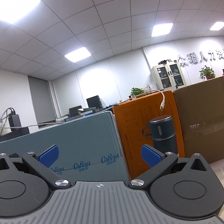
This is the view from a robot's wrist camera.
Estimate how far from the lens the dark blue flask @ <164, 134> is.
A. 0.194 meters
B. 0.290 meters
B. 0.290 meters
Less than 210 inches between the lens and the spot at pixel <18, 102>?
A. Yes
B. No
A. Yes
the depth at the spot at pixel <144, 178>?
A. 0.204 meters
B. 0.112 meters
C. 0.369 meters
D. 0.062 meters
D. 0.062 meters
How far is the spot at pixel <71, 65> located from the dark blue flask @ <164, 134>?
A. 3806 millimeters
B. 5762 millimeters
A. 3806 millimeters
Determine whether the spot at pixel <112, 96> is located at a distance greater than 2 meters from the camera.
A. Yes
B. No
A. Yes
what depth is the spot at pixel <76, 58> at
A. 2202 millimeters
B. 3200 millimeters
B. 3200 millimeters
